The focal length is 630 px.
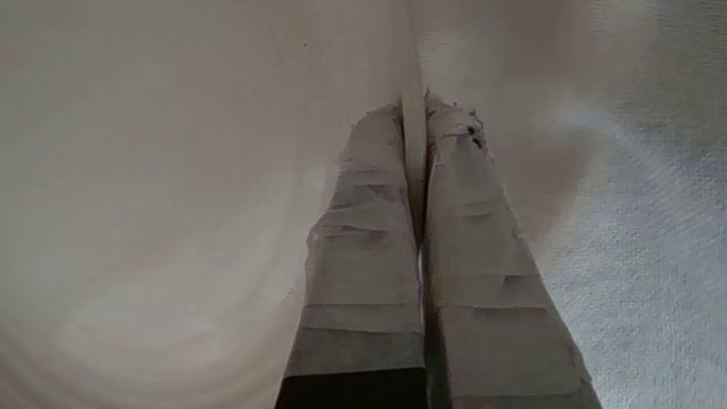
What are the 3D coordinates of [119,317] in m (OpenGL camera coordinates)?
(-0.074, -0.034, -0.194)

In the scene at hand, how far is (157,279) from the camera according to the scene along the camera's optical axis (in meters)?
0.189

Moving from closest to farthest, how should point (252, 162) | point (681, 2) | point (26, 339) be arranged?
1. point (681, 2)
2. point (252, 162)
3. point (26, 339)

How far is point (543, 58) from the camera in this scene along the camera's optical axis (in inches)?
4.91

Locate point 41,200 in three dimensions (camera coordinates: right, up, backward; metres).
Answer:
(-0.099, 0.002, -0.195)

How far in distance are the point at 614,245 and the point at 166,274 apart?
0.125m

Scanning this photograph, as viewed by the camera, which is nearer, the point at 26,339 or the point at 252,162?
the point at 252,162

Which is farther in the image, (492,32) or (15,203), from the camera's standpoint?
(15,203)

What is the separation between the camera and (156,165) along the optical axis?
183mm

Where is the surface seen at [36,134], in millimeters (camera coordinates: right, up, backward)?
(-100, 22, -192)

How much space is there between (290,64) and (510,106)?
6.1 centimetres

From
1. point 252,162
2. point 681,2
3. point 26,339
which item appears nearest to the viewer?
point 681,2

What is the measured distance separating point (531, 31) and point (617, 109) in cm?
2.3

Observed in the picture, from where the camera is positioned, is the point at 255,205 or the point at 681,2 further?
the point at 255,205

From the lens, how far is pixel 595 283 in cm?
12.8

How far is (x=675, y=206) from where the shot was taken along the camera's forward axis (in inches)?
4.65

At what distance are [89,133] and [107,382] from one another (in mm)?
76

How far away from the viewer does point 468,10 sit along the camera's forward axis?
0.129 metres

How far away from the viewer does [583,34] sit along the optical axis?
0.122 m

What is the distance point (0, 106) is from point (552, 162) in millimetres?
165

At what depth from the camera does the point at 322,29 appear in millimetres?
154

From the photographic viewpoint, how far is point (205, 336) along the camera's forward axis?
18.6 cm

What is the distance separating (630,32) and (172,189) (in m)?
0.127
